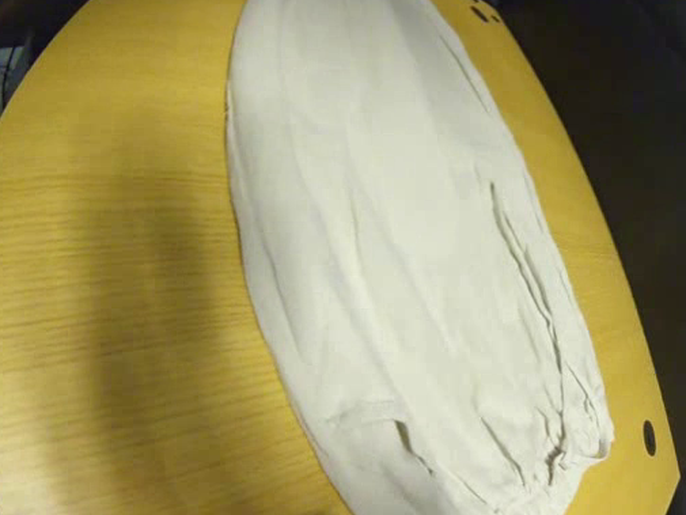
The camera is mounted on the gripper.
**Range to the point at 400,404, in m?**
0.210

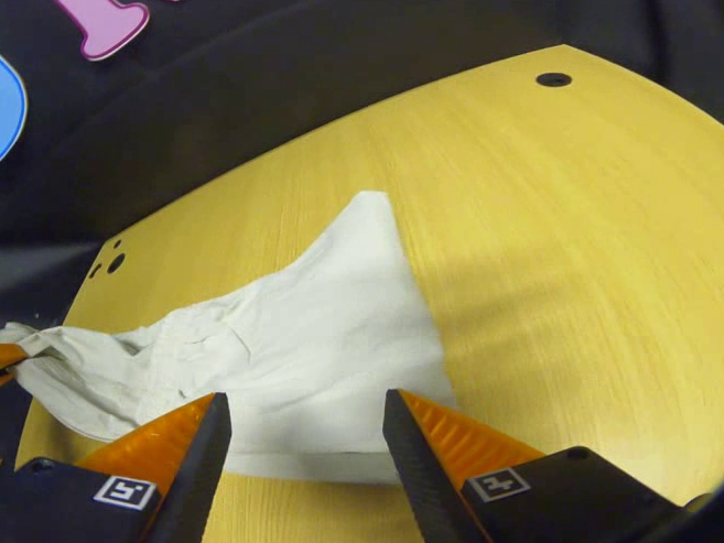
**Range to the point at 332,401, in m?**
0.221

